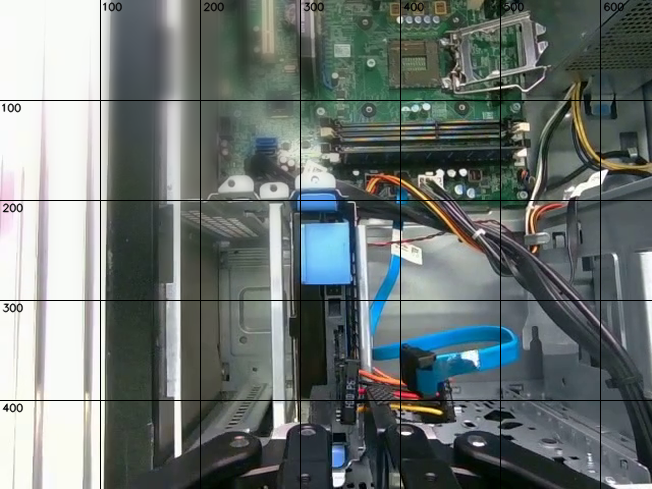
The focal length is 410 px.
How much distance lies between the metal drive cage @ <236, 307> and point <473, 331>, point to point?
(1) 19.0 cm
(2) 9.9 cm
(1)
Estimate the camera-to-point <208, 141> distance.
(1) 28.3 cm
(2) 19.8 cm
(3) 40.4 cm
(1)
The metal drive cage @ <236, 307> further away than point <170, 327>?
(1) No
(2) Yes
(2)
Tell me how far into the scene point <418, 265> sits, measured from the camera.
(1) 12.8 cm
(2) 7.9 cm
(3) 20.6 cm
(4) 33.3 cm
(4)
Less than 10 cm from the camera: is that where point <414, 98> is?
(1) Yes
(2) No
(2)
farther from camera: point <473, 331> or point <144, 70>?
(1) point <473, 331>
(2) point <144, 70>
(1)
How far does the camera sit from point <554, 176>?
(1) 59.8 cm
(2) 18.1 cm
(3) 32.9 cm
(3)
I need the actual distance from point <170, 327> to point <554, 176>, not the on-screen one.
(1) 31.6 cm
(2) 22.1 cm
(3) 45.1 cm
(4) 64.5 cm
(1)
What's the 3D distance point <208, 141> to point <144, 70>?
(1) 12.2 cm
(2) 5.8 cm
(1)
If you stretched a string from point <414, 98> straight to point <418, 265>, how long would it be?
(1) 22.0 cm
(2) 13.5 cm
(2)
